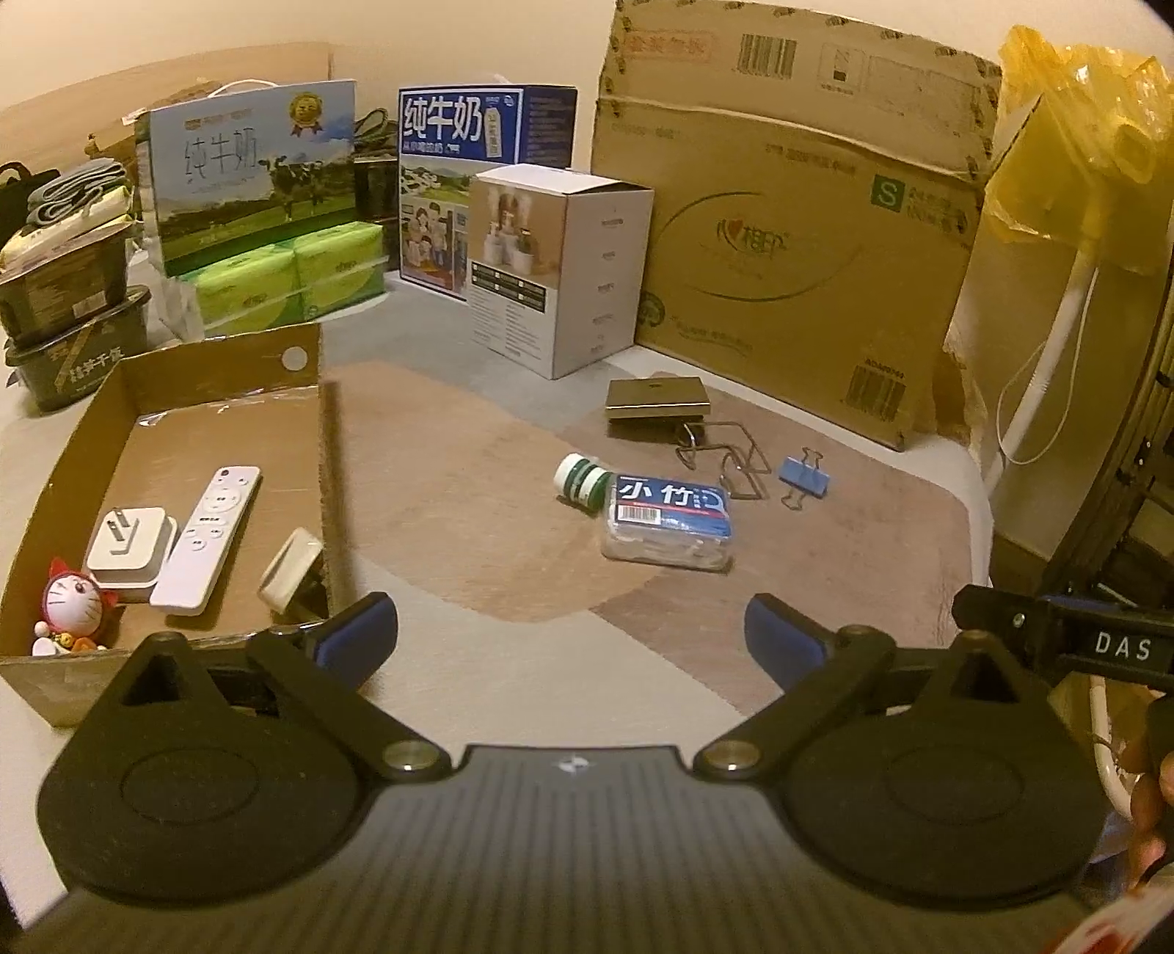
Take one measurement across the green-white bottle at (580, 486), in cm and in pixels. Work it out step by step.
Actual size ≈ 3.5 cm
Edges: (571, 505), (594, 461)
Apparent size = sqrt((594 - 571)^2 + (505 - 461)^2) = 50 px
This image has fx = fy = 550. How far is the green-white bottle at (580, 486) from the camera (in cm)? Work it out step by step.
Depth = focal length * actual size / apparent size = 550 * 3.5 / 50 = 38.5 cm
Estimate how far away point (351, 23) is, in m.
1.309
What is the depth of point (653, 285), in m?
0.567
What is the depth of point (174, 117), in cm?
37.7
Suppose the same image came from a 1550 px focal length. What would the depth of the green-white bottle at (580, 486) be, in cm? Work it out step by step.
Depth = focal length * actual size / apparent size = 1550 * 3.5 / 50 = 108.5 cm
